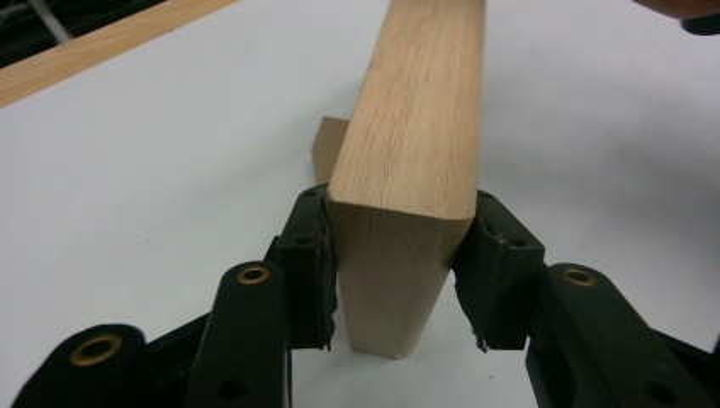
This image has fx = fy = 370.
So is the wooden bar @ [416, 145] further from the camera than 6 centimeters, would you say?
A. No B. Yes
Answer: B
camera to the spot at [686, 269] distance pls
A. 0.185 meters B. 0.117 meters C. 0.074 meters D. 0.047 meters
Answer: A
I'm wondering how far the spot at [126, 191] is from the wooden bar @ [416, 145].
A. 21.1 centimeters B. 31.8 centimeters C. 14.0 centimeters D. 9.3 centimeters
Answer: A
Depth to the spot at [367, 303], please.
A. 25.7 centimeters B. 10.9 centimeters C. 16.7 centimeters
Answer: B
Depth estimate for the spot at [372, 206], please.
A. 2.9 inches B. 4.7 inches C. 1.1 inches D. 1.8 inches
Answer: A
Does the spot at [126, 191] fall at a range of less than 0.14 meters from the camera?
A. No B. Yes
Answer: A
